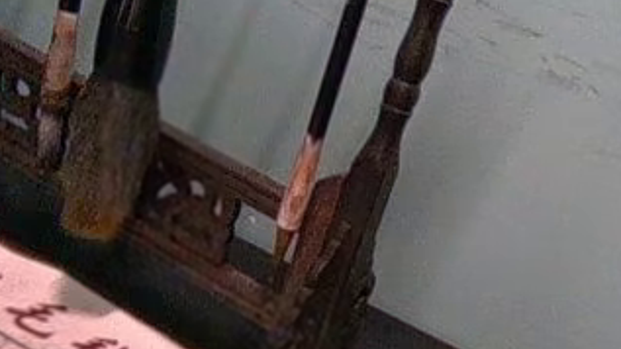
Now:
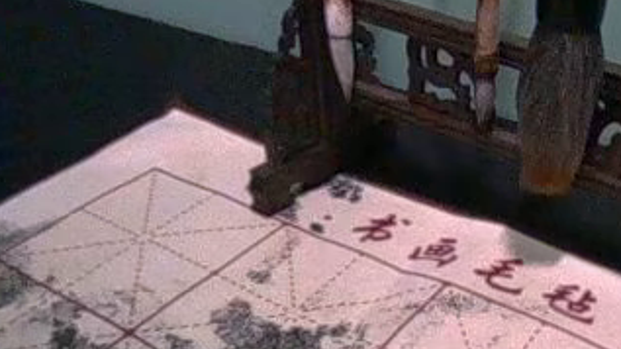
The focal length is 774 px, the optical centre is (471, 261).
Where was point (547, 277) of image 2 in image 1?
[86, 327]
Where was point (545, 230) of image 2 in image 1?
[104, 283]
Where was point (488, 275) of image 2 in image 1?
[20, 315]
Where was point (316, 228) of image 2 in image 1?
out of view
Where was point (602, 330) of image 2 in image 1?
out of view
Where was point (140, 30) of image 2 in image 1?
out of view
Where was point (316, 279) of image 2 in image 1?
out of view
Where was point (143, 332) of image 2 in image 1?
out of view
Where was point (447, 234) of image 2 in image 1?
out of view
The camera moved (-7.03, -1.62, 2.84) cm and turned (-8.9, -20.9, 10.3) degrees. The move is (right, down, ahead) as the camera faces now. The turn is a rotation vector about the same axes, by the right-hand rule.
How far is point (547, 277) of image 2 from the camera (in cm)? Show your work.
In image 1: (86, 327)
Lens distortion: small
Corrected for the turn = (86, 327) rotated by (8.9, 20.9, -10.3) degrees = (402, 242)
Shift in x = 402 - 547 = -145 px
Pixels from centre = 402 - 471 = -69 px
Depth = (focal length · move right - pixels from centre · move ahead) / shift = (774 · (-7.03) - (-69) · 2.84) / (-145) = (-5441.22 - (-195.96)) / (-145) = -5245.26 / (-145) = 36.2 cm
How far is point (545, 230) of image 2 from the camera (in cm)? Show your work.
In image 1: (104, 283)
Lens distortion: small
Corrected for the turn = (104, 283) rotated by (8.9, 20.9, -10.3) degrees = (408, 201)
Shift in x = 408 - 545 = -137 px
Pixels from centre = 408 - 471 = -63 px
Depth = (focal length · move right - pixels from centre · move ahead) / shift = (774 · (-7.03) - (-63) · 2.84) / (-137) = (-5441.22 - (-178.92)) / (-137) = -5262.3 / (-137) = 38.4 cm
